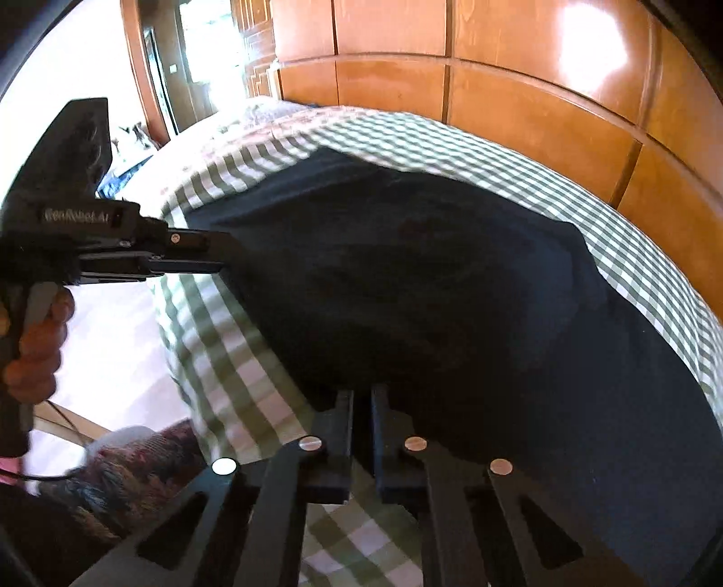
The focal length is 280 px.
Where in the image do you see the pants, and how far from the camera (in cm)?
(452, 293), 17.8 cm

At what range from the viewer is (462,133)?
43.3 cm

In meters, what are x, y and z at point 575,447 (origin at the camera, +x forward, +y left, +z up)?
(0.107, -0.123, -0.077)

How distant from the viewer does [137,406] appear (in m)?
0.771

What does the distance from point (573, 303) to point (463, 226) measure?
0.112 metres

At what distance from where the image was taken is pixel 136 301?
1.080 meters

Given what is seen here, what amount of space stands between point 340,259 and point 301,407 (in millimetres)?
107

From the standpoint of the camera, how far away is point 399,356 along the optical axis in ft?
0.493

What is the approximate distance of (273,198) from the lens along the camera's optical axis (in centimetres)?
26.6

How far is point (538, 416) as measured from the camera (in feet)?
0.406

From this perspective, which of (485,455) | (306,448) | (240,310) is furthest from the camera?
(240,310)

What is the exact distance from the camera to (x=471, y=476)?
0.065 meters

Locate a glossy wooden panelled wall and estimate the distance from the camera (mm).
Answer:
[519,104], 350 mm

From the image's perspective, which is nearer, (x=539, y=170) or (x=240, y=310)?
(x=240, y=310)

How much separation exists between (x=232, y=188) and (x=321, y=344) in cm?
27.5

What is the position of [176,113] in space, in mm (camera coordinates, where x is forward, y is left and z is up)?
(2551, 2579, 2819)

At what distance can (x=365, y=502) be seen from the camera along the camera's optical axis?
0.112m

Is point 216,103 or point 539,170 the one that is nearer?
point 539,170

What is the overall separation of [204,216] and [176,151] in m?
0.559
